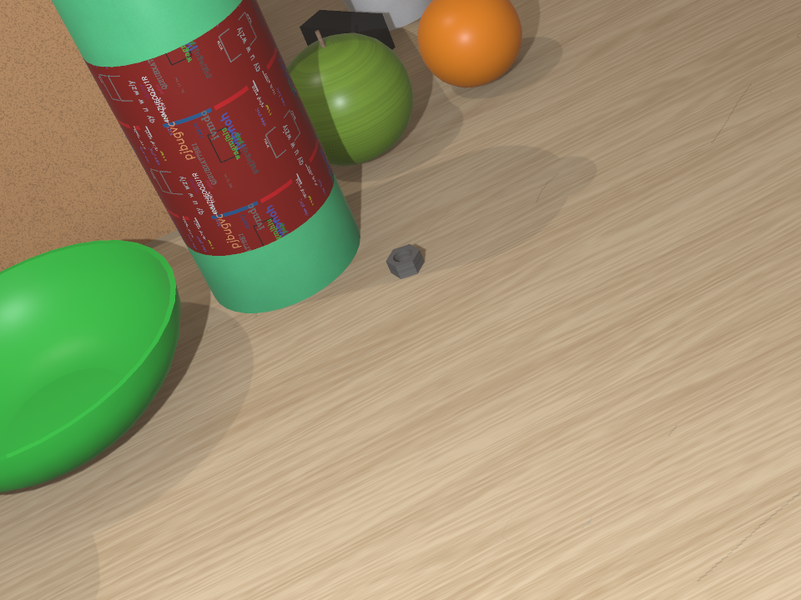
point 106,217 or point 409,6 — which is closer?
point 106,217

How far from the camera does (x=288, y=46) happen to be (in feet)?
3.124

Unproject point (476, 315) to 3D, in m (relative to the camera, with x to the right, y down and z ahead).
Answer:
(0.037, 0.007, 0.642)

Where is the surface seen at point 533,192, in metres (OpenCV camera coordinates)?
(0.070, -0.057, 0.706)

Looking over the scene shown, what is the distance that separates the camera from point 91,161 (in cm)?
76.8

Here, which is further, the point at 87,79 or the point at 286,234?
the point at 87,79

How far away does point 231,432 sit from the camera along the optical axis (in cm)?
63.8

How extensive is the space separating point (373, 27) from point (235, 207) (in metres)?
0.257

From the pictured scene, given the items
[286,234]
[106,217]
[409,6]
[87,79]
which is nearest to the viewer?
[286,234]

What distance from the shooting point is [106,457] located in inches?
25.80

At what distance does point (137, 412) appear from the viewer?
631 millimetres

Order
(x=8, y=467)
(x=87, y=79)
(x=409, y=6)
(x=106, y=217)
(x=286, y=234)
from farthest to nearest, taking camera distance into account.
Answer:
(x=409, y=6) → (x=106, y=217) → (x=87, y=79) → (x=286, y=234) → (x=8, y=467)

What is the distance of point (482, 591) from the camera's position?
0.511m

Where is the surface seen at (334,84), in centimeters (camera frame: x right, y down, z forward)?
(-3.7, -12.0, 74.1)

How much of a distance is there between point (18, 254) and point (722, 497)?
0.459 m

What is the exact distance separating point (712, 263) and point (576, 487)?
14.0 cm

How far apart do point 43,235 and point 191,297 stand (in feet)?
0.362

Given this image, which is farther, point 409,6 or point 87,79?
point 409,6

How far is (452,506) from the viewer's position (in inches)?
21.69

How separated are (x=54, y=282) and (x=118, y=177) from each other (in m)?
0.081

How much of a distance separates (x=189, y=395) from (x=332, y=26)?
1.060 feet

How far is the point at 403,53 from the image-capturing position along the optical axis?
0.882 metres

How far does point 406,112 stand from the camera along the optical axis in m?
0.766
